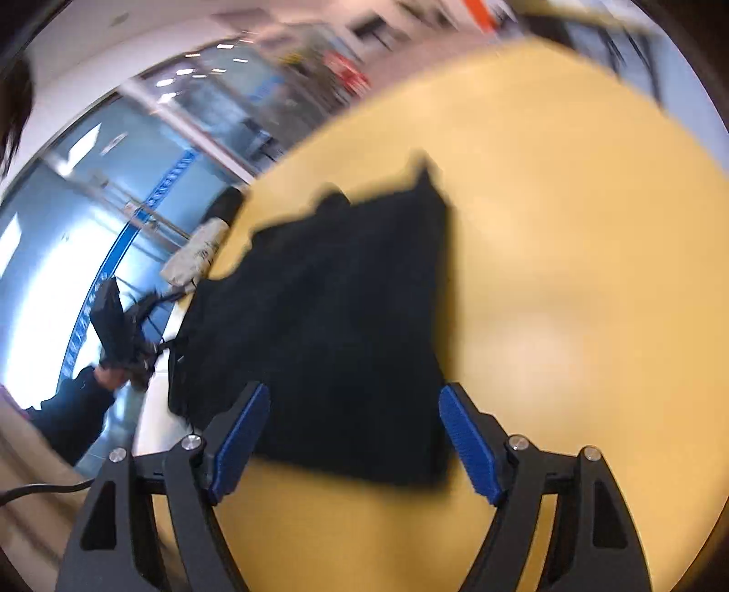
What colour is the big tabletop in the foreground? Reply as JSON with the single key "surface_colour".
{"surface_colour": "yellow"}
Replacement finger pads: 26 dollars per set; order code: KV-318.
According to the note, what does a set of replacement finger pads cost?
26 dollars
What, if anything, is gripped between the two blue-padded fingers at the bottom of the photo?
Nothing is gripped between them; they are open.
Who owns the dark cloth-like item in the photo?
Can't tell from the photo.
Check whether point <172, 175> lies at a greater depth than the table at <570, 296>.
Yep.
